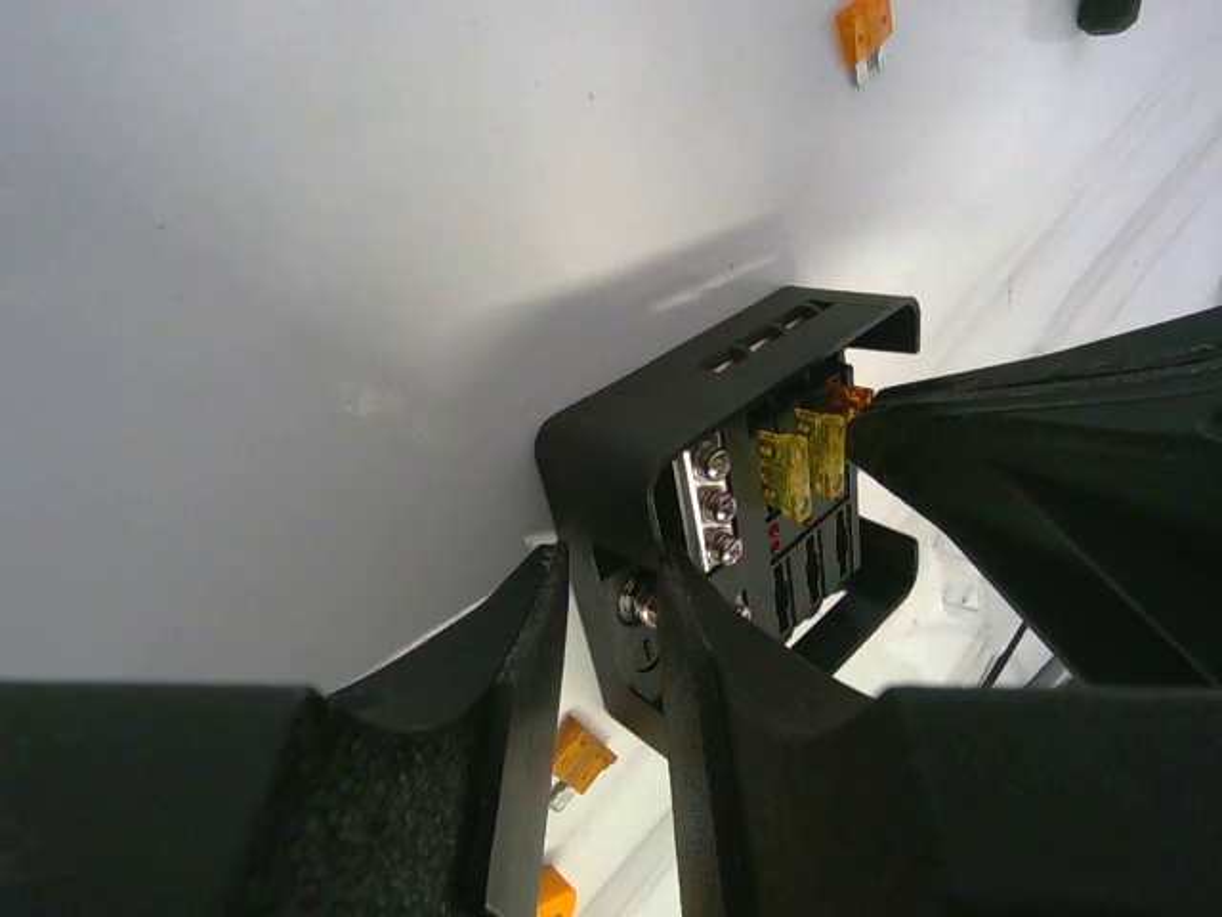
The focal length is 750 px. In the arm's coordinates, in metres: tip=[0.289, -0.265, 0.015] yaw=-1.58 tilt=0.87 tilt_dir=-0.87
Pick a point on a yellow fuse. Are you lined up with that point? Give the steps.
Yellow fuse: pixel (783, 449)
Going straight down, the gripper lands at: (579, 551)
Offset right in the image ≈ 0.036 m
Offset up in the image ≈ 0.019 m
Image right, in the arm's axes = (cos(yaw), sin(yaw)) = (cos(-1.58), sin(-1.58)) = (-0.009, -1.000)
Image up, in the arm's axes = (-sin(yaw), cos(yaw)) = (1.000, -0.009)
Move = offset right * image right + offset up * image up = 0.036 * (-0.009, -1.000) + 0.019 * (1.000, -0.009) = (0.019, -0.036) m
New position = tip + move = (0.289, -0.265) + (0.019, -0.036) = (0.308, -0.301) m
Length of the move = sqrt(0.019^2 + (-0.036)^2) = 0.041 m
Lined up (within 0.02 m)? 0.041 >= 0.02, so no
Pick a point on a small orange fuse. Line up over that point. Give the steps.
Small orange fuse: pixel (863, 56)
Going straight down, the gripper lands at: (579, 551)
Offset right in the image ≈ 0.095 m
Offset up in the image ≈ 0.099 m
Image right, in the arm's axes = (cos(yaw), sin(yaw)) = (cos(-1.58), sin(-1.58)) = (-0.009, -1.000)
Image up, in the arm's axes = (-sin(yaw), cos(yaw)) = (1.000, -0.009)
Move = offset right * image right + offset up * image up = 0.095 * (-0.009, -1.000) + 0.099 * (1.000, -0.009) = (0.098, -0.096) m
New position = tip + move = (0.289, -0.265) + (0.098, -0.096) = (0.387, -0.361) m
Length of the move = sqrt(0.098^2 + (-0.096)^2) = 0.137 m
Already lined up (within 0.02 m)? 0.137 >= 0.02, so no
